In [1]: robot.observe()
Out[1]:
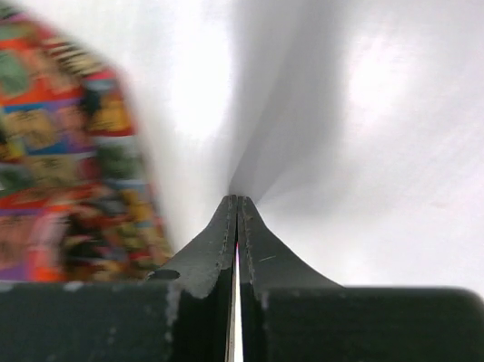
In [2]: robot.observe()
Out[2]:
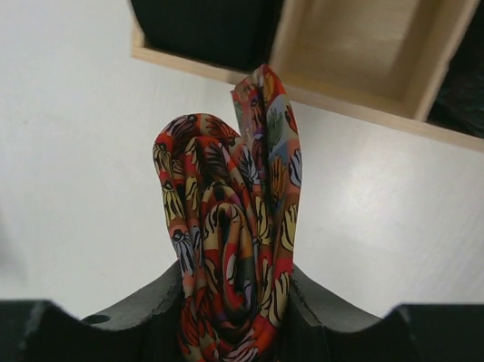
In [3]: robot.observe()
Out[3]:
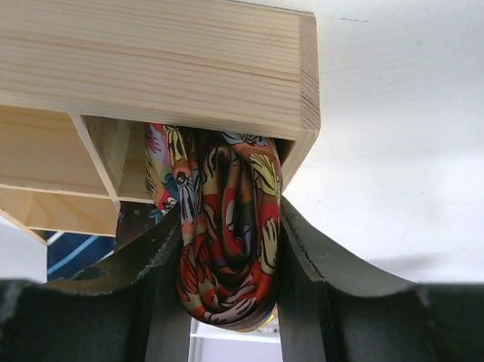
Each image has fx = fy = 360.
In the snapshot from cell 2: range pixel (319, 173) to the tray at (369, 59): 9.5 centimeters
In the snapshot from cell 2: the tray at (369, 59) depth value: 21.5 centimeters
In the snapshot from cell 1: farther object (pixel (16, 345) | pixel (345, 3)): pixel (345, 3)
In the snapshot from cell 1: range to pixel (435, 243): 16.0 centimeters
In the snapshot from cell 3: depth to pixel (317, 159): 23.4 centimeters
